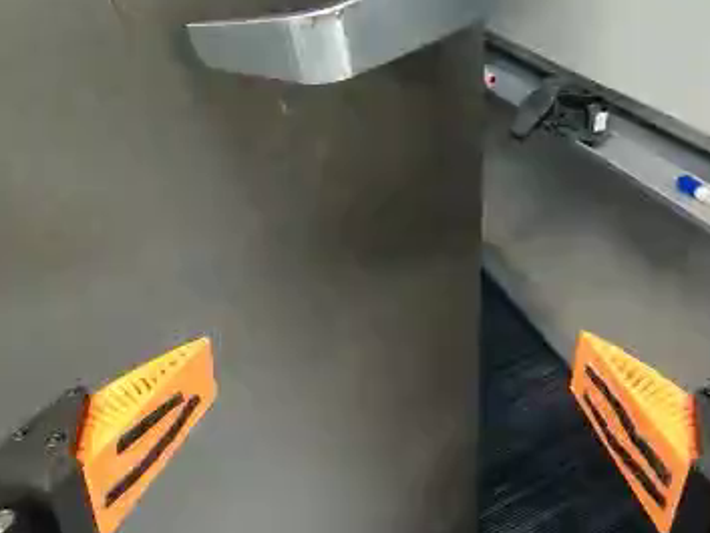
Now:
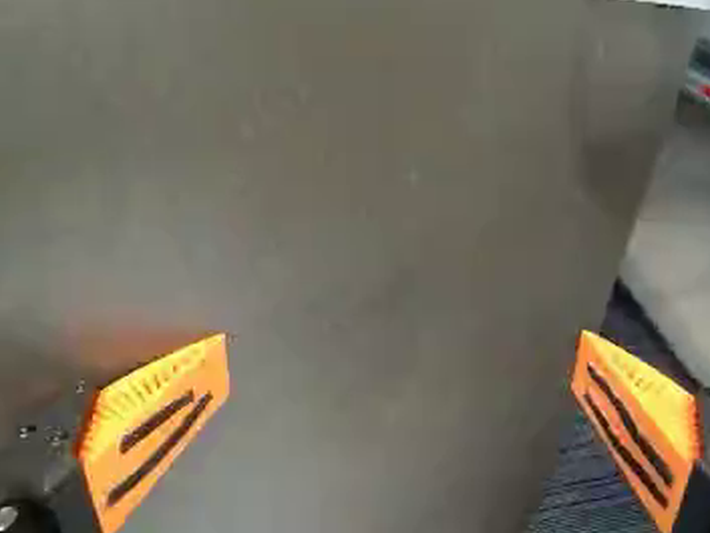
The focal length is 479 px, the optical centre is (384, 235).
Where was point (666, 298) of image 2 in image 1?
[501, 250]
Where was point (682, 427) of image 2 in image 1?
on the gripper
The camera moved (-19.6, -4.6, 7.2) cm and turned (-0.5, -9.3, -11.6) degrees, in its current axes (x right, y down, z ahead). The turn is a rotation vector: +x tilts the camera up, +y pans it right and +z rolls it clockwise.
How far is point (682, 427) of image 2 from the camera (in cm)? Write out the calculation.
Match in image 1: it moves with the camera, so can't triangulate
Estimated depth ≈ 12.6 cm
